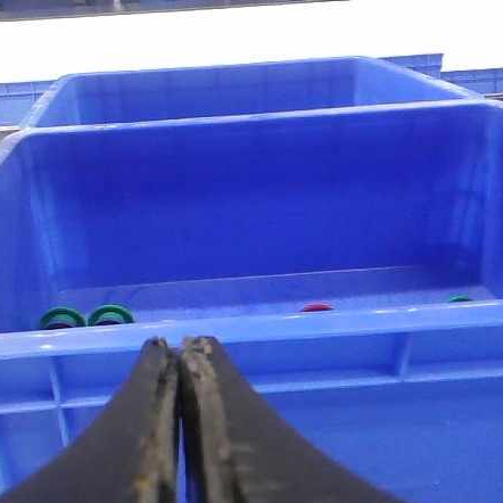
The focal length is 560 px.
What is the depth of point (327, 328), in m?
0.20
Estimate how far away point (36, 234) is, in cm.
49.2
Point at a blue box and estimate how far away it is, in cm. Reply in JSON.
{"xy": [174, 93], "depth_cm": 79.4}
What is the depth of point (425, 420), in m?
0.23
